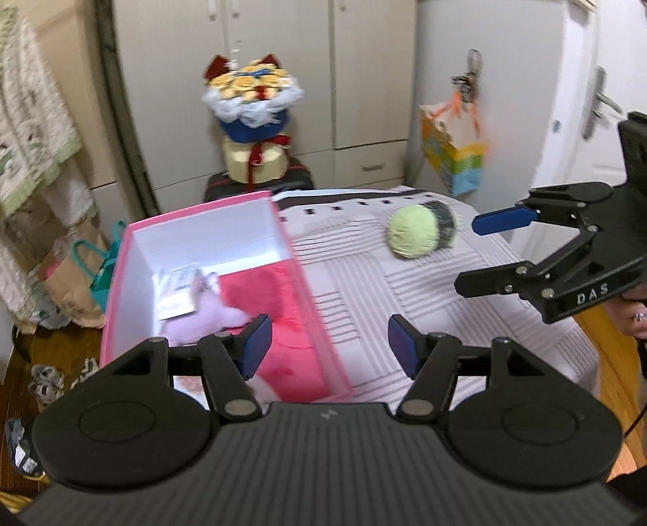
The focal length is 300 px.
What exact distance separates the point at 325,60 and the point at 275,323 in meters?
0.93

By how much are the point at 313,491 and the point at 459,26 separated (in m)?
1.13

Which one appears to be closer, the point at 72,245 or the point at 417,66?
the point at 72,245

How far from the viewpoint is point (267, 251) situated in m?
0.45

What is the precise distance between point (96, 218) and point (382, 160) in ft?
4.21

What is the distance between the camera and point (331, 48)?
872mm

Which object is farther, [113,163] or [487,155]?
[113,163]

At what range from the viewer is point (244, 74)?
672 mm

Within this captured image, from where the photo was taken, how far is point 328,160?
1.16 m

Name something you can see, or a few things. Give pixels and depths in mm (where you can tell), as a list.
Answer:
- pink fluffy heart [275, 291]: 355 mm
- pink box [316, 324]

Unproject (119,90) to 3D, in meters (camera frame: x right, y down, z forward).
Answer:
(-0.701, -0.541, 0.737)

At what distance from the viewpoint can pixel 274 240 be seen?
0.43 m

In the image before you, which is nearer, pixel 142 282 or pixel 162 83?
pixel 142 282

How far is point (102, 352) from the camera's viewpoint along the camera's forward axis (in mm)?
205

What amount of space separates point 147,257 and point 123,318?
14.1 centimetres

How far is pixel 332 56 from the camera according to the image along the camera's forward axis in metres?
0.89

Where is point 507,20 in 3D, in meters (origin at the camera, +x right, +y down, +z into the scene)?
(0.497, -0.628, 0.529)

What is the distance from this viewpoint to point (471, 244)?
49.0cm
